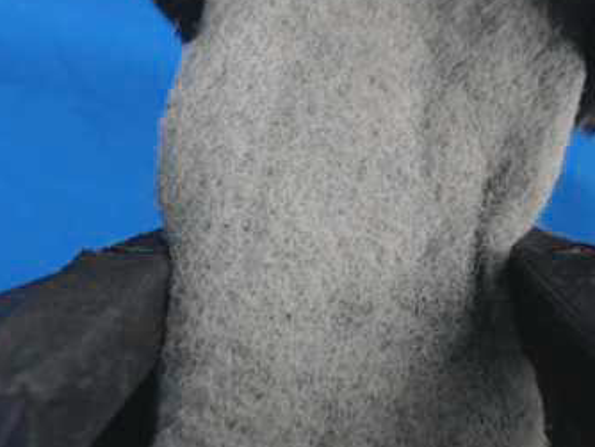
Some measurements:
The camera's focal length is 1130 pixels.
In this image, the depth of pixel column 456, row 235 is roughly 13.2 centimetres.
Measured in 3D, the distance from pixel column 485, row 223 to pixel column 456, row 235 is 0.4 centimetres.
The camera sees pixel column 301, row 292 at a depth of 12.7 centimetres.
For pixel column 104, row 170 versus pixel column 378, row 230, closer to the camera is pixel column 378, row 230.
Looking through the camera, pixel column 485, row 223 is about 13.3 centimetres away.
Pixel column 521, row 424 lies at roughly 12.9 centimetres from the camera.
